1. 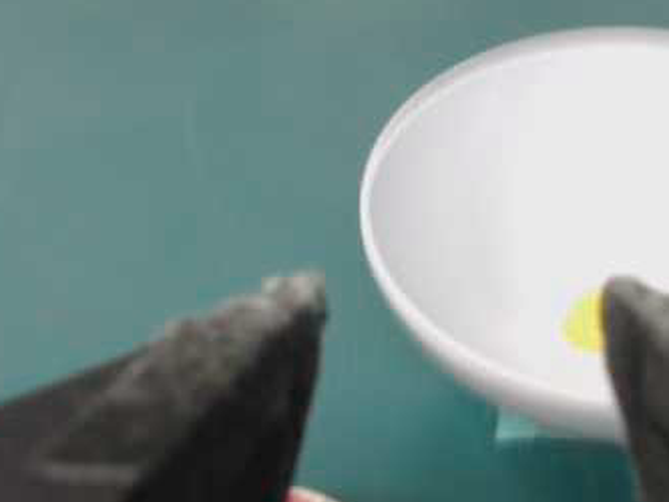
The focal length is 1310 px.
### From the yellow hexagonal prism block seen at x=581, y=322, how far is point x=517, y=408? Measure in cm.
about 7.8 cm

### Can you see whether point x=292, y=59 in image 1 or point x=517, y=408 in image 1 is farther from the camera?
point x=292, y=59 in image 1

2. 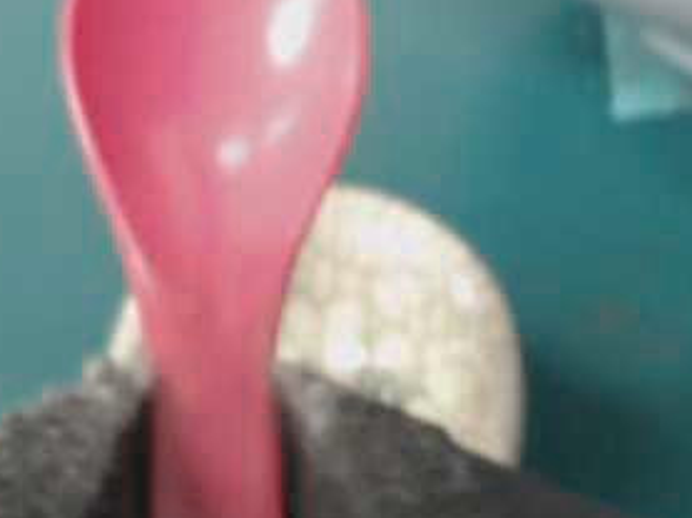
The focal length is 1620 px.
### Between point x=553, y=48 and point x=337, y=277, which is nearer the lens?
point x=337, y=277

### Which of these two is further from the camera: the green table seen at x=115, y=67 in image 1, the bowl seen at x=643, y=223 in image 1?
the green table

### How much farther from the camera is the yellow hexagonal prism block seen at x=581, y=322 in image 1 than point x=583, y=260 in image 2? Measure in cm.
9.2 cm

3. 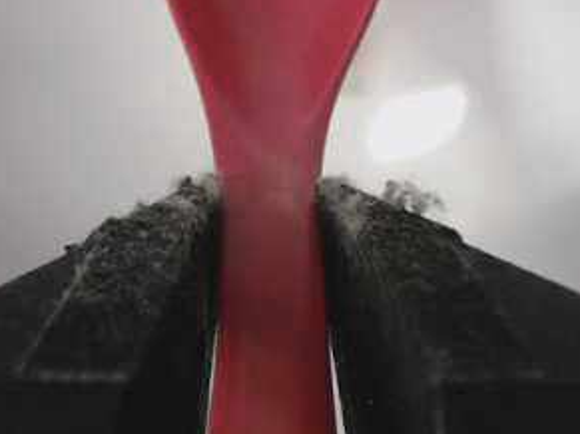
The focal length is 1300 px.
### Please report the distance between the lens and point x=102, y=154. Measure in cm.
about 24.9 cm

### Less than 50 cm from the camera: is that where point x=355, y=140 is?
yes

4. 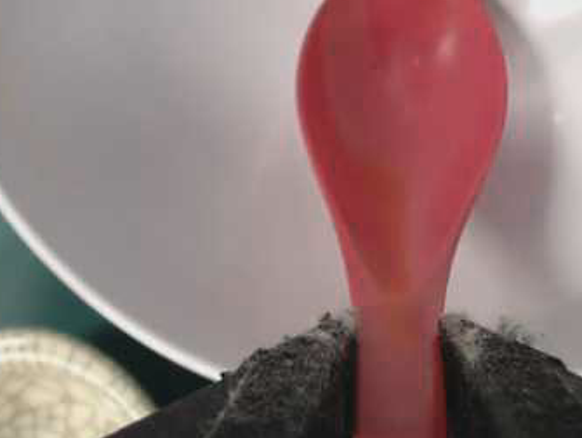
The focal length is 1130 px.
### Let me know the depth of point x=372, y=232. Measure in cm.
about 17.5 cm

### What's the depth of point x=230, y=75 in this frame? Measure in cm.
about 23.9 cm

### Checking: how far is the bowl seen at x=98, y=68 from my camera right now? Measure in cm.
about 22.4 cm

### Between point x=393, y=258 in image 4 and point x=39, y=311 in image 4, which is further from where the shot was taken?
point x=39, y=311 in image 4

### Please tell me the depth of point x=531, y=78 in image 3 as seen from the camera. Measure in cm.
about 22.6 cm

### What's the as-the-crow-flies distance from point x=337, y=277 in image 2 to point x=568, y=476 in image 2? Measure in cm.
about 4.9 cm

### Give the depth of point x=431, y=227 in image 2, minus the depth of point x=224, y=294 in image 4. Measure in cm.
4.6 cm

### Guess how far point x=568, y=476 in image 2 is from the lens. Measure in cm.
about 26.1 cm

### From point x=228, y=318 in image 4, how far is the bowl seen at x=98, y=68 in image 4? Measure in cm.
about 5.6 cm

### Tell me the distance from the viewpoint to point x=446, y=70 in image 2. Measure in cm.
about 32.3 cm

